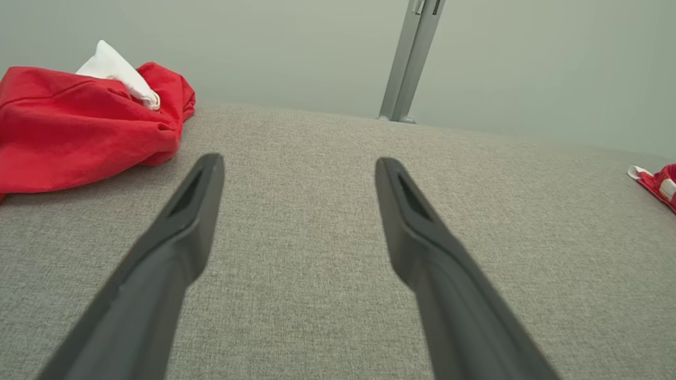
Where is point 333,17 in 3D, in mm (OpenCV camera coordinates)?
(-6, -312, 665)

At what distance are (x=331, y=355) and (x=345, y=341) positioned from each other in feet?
0.040

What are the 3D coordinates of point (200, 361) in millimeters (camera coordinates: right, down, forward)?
(-72, 91, 200)

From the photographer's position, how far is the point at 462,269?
0.081 metres

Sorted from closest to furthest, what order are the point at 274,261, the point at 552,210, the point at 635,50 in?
the point at 274,261 < the point at 552,210 < the point at 635,50

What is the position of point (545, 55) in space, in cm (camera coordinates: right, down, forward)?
(40.3, -26.3, 76.5)

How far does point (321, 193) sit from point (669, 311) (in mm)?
267

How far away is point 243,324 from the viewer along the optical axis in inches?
8.67

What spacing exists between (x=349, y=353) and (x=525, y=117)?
2.532ft

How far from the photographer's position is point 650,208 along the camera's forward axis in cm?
42.5

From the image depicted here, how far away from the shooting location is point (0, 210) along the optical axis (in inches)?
9.28

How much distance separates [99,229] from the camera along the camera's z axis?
0.244 metres

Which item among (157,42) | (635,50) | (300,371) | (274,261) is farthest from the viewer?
(635,50)

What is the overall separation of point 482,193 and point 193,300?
0.907ft

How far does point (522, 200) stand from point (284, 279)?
9.89 inches

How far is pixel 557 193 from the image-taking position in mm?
406

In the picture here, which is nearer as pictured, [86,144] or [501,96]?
[86,144]

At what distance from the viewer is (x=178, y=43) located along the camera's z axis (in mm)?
621

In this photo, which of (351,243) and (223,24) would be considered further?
(223,24)

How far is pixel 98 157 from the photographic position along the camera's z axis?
0.825ft

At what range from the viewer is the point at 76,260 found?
8.74 inches

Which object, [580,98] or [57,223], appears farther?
[580,98]

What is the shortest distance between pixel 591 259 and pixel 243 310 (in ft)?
0.906
